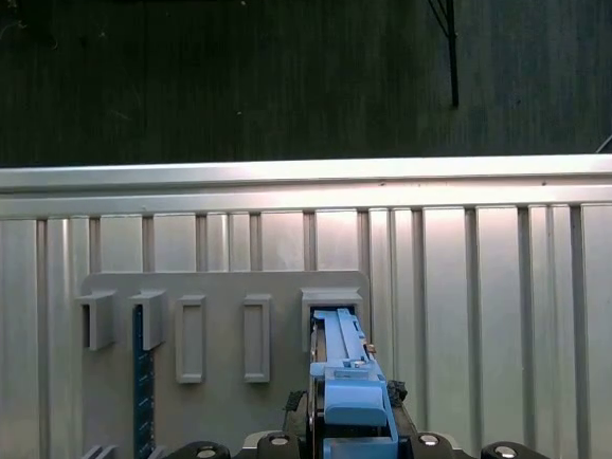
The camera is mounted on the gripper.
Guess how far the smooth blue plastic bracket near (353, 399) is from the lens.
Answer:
12.6 cm
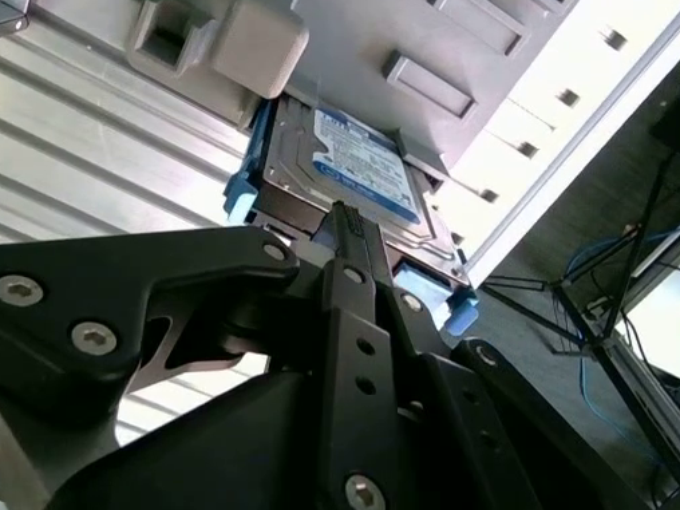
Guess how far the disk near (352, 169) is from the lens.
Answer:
25.9 cm
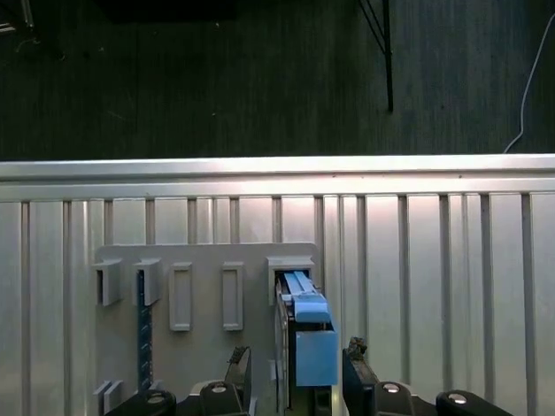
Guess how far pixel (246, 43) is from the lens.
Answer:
114.5 cm
